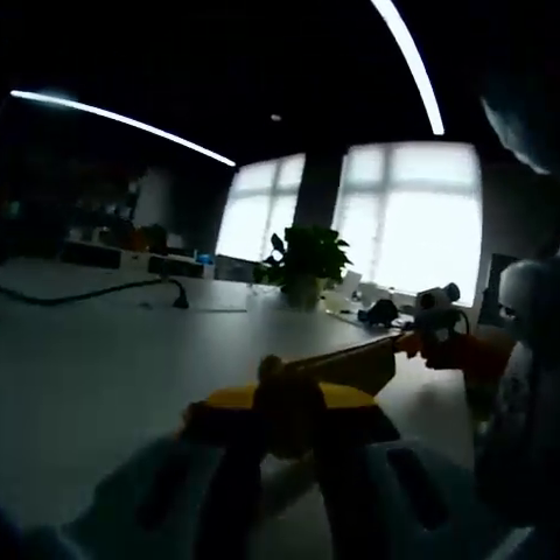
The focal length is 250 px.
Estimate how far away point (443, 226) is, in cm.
207.7
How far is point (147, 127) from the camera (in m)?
2.612
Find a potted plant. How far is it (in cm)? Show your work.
Position in the image: (310, 261)
Edge pixels: (273, 246), (339, 282)
Size in the image = √((339 − 273)² + (282 − 246)²) = 75 px
Physical size ≈ 35.7 cm
Depth = focal length × physical size ÷ size in the image = 250 × 35.7 ÷ 75 = 119.0 cm
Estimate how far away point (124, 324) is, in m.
0.320
